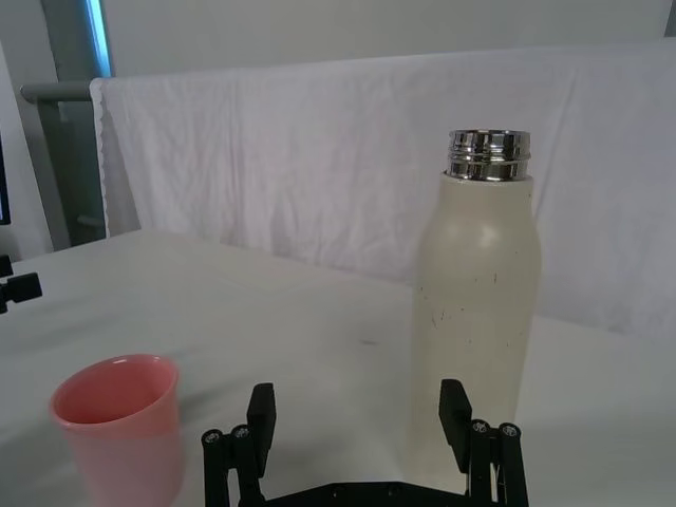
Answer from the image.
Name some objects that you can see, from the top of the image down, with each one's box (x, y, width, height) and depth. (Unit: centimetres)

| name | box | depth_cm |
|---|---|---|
| white cloth | [92, 40, 584, 297] | 66.3 |
| white cloth | [0, 45, 52, 216] | 124.4 |
| cream metal bottle | [406, 131, 135, 359] | 20.0 |
| pink plastic cup | [50, 355, 134, 152] | 26.6 |

